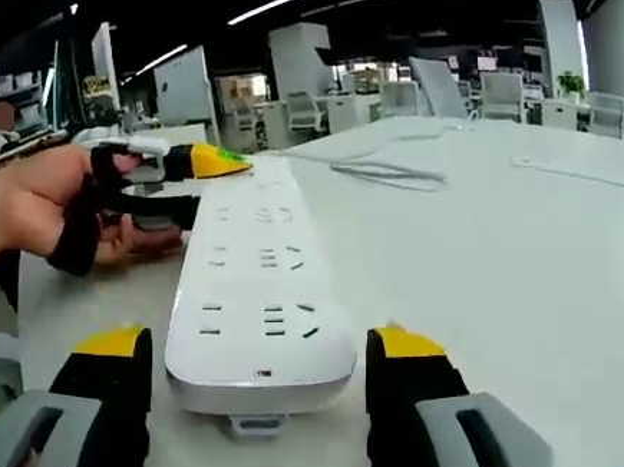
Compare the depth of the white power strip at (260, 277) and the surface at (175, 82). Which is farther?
The surface at (175, 82).
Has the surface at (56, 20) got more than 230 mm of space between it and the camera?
Yes.
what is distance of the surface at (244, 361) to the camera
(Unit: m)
About 0.086 m.
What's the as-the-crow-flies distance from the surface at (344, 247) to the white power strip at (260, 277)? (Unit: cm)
About 12.0 cm.
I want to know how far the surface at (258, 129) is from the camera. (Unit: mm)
About 4518 mm.
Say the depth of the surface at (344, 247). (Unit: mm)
About 239 mm.
